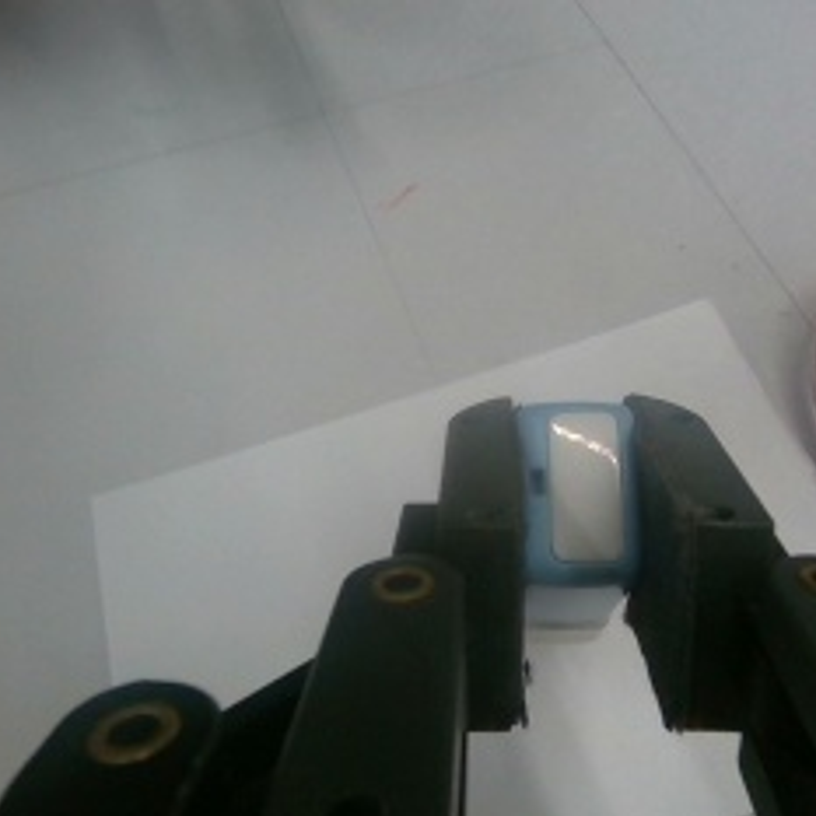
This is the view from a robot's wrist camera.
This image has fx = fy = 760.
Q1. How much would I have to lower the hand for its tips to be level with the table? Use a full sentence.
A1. To bring its tips level with the table, the hand must descend 0.051 m.

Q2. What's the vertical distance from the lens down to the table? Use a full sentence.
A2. The lens's height over the table is 0.153 m.

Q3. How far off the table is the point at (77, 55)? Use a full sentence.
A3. Measured up from the table, the point at (77, 55) is at 0.000 m.

